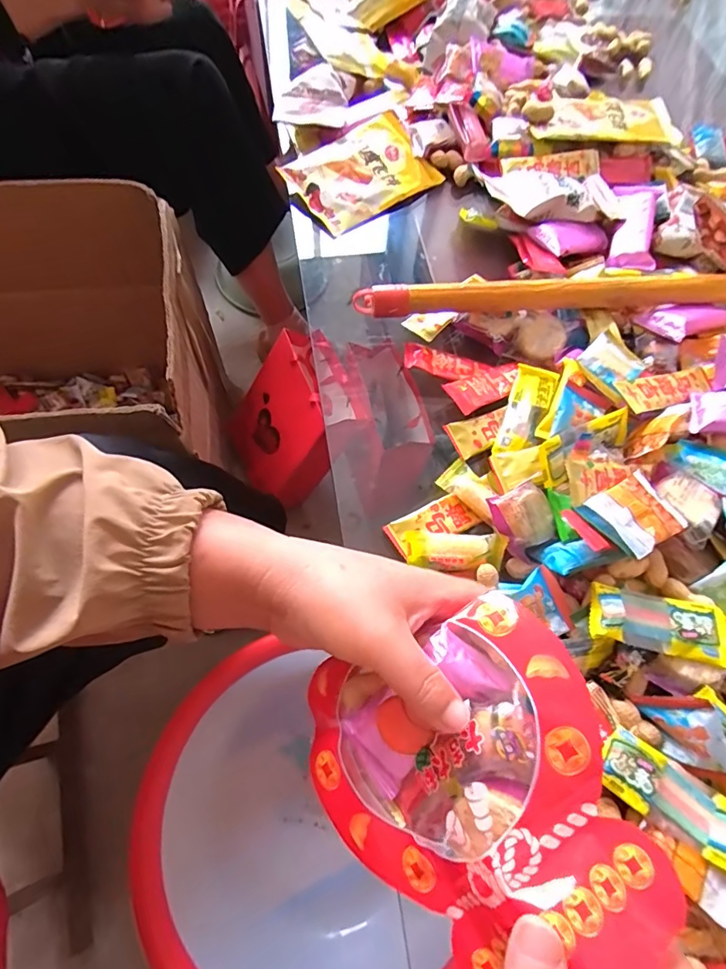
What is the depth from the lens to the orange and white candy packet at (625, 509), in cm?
33.0
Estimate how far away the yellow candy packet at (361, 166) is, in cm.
50.9
